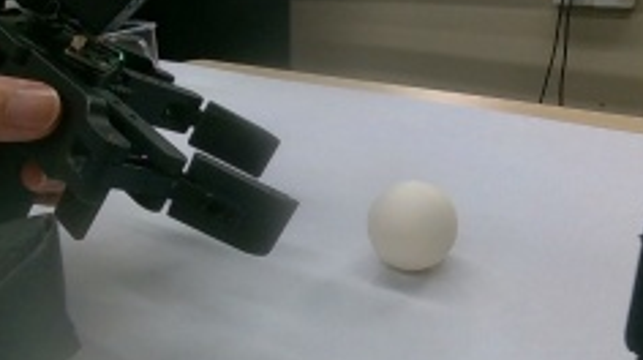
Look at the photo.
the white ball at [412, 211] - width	4cm.
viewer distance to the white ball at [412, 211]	25cm.
